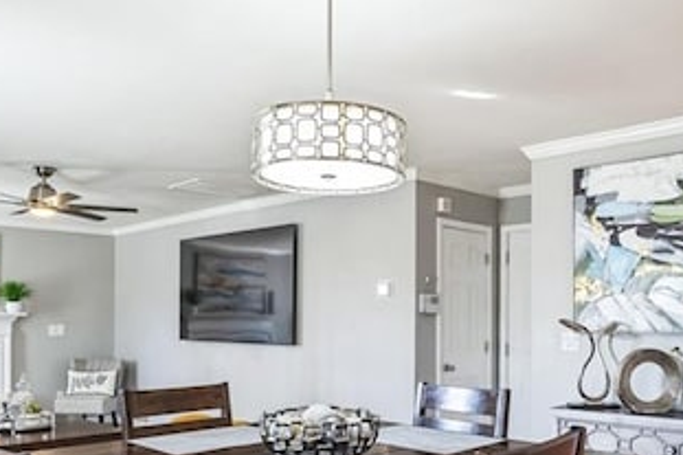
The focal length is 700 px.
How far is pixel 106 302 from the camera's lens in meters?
8.16

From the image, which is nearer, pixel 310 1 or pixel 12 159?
pixel 310 1

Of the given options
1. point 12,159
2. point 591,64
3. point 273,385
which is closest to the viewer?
point 591,64

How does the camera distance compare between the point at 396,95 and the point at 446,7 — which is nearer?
the point at 446,7

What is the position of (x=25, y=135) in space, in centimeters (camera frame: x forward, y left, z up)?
(435, 182, 51)

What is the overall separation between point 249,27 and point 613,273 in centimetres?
230

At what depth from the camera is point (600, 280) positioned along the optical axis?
150 inches

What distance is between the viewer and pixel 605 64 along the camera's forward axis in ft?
9.58

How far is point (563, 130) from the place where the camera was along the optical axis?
3.88m

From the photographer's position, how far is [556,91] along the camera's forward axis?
3250 mm

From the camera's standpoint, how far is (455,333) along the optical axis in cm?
508

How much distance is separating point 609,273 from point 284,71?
2.03 metres

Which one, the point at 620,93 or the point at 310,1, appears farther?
the point at 620,93

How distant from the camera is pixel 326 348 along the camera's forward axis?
549 cm

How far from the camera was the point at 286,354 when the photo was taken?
5.86m

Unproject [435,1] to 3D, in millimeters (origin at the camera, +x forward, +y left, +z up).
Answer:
(2427, -319, 733)

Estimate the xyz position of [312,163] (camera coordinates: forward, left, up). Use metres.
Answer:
(2.12, 0.08, 0.18)

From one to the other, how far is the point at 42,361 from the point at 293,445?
6576 millimetres

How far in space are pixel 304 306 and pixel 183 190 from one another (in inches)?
54.2

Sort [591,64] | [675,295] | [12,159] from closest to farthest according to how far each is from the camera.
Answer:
[591,64] → [675,295] → [12,159]

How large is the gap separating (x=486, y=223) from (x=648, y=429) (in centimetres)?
251

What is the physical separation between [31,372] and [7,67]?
5.17 m

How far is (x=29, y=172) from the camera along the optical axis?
17.6 feet
